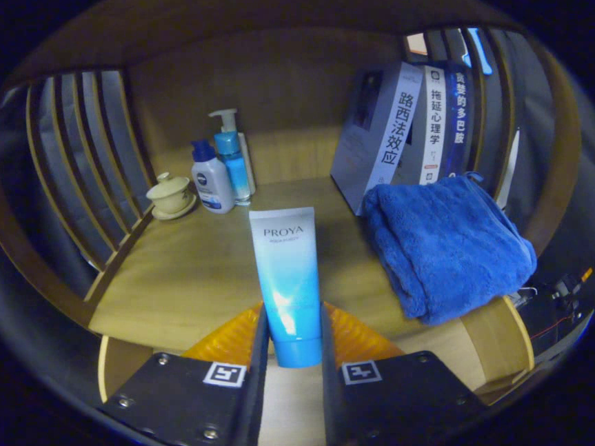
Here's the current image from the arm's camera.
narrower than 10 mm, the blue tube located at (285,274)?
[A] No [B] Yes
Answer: A
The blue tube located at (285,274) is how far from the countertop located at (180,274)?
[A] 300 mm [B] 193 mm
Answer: B
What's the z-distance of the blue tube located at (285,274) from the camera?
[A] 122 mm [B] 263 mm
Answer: A
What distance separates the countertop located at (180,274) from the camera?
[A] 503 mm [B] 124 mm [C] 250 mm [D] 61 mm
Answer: C
